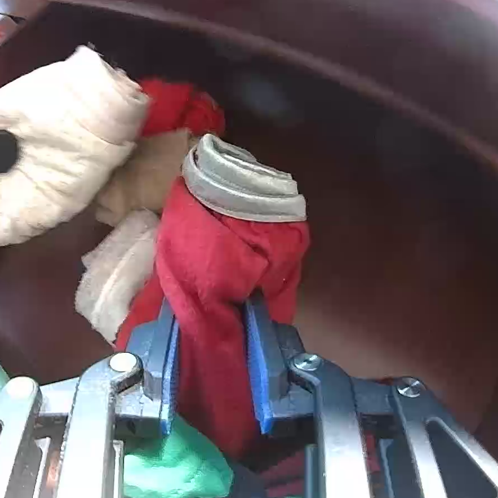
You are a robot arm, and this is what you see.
the grey waistband at 223,174 real width: 2.0 cm
max dimension of the grey waistband at 223,174: 4.4 cm
